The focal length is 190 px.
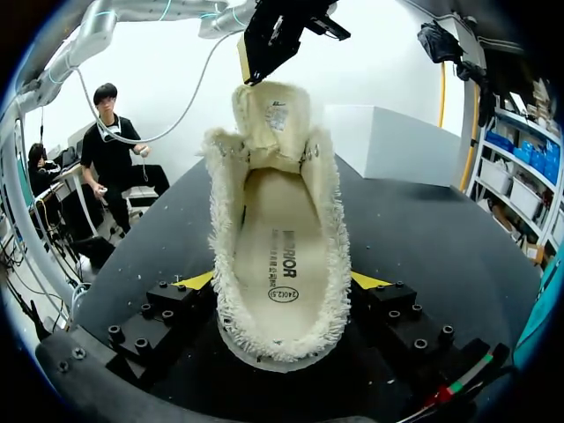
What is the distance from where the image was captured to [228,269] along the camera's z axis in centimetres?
8.4

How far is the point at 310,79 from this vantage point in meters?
1.175

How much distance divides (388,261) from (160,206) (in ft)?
0.943

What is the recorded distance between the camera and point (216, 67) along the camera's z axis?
1.099 meters

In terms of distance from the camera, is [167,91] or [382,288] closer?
[382,288]

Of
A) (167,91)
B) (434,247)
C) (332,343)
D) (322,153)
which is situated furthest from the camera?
(167,91)

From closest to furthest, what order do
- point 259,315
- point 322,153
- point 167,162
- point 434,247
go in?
1. point 259,315
2. point 322,153
3. point 434,247
4. point 167,162

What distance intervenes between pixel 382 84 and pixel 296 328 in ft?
5.664

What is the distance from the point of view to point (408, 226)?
0.644 feet

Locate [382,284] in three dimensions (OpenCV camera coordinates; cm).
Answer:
(5.2, 3.9, 8.1)

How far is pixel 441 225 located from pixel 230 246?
28.0 cm

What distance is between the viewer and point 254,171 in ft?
0.631

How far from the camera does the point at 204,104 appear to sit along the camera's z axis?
1.267m

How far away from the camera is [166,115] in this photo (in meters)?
1.275

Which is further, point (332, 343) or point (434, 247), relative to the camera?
point (434, 247)

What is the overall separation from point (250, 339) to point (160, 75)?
1894mm

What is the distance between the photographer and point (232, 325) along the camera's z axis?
6.5 cm

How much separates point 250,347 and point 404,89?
73.04 inches

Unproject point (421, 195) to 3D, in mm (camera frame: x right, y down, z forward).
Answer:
(269, -26, 284)

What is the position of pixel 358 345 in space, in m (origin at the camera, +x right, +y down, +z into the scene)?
(0.048, 0.085, 0.085)

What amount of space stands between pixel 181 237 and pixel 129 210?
2.280 m

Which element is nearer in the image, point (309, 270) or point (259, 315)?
point (259, 315)

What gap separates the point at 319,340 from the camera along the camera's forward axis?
0.209 feet
